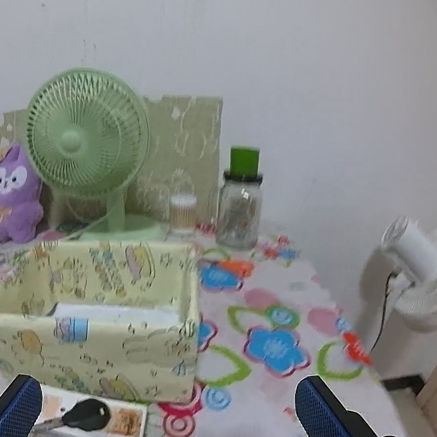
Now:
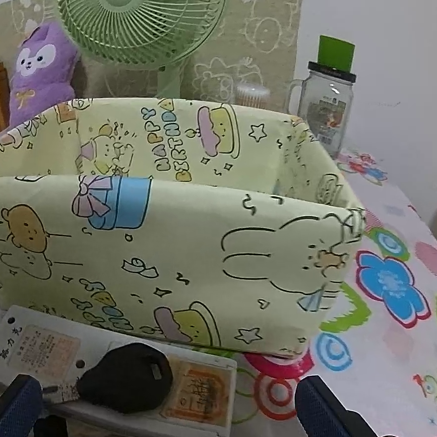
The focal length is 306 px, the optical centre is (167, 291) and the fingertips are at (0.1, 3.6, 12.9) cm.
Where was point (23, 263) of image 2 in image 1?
[28, 358]
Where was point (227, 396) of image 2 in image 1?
[140, 423]
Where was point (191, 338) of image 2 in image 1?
[122, 395]
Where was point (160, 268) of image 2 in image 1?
[98, 359]
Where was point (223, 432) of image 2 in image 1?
out of view
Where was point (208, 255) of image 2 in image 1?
[118, 352]
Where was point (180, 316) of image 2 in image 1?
[113, 383]
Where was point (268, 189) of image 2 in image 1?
[177, 298]
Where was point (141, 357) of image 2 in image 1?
[94, 405]
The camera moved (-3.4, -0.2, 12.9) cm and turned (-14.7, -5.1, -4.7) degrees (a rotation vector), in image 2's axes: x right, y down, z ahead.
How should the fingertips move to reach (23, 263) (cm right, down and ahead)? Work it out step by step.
In image 1: (28, 358)
Lens distortion: too large to triangulate
Depth ~ 13.4 cm
Right of the camera ~ -6.9 cm
Down from the camera ~ -1.3 cm
From the fingertips = (right, down, depth) - fingertips = (-6.9, -1.3, 13.4) - (0.1, 3.6, 12.9) = (-7.0, -4.9, 0.5) cm
Is that point where the fingertips would close? no
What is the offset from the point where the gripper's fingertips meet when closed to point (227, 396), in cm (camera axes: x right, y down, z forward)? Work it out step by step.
In image 1: (140, 423)
Lens distortion: too large to triangulate
Depth ~ 13.0 cm
Right of the camera ~ 2.7 cm
Down from the camera ~ 4.7 cm
From the fingertips = (right, down, depth) - fingertips = (2.7, 4.7, 13.0) - (0.1, 3.6, 12.9) = (2.6, 1.1, 0.1) cm
Is that point where the fingertips would close? maybe
